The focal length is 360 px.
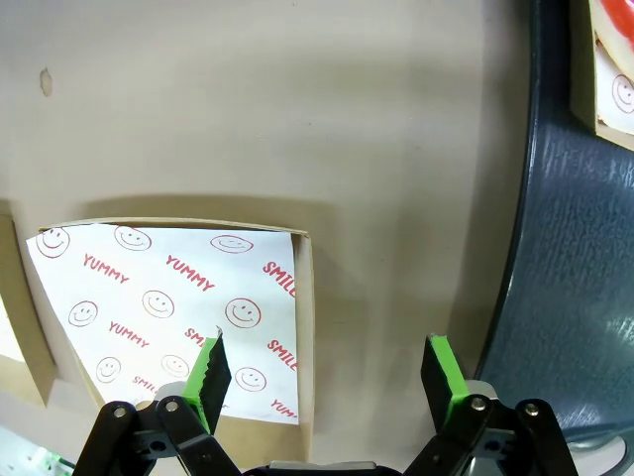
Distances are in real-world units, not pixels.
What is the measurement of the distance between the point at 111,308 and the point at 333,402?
0.13 metres

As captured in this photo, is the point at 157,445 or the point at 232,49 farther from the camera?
the point at 232,49

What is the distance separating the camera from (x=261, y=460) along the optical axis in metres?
0.18

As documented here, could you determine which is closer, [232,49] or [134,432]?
[134,432]

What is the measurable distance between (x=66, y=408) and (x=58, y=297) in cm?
16.4

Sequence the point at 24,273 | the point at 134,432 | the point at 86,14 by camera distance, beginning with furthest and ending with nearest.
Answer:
the point at 24,273
the point at 86,14
the point at 134,432

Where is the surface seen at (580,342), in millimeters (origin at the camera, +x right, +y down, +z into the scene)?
(143, 53, 158)

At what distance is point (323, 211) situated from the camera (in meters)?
0.15

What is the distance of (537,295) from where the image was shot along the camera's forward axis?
0.15 meters

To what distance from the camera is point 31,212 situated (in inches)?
6.35

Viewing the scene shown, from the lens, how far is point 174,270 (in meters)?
0.16

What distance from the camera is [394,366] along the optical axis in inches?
6.83

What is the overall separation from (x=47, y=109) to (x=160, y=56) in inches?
3.00

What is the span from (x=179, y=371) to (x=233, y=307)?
0.06m

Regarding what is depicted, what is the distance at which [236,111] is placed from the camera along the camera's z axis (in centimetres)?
13.5

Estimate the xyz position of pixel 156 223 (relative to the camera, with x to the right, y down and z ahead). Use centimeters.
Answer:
(-6.8, -0.9, 13.6)

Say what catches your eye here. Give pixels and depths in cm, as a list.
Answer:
- empty lined box (168, 298): 16.7 cm

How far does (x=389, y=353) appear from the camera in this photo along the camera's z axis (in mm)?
171
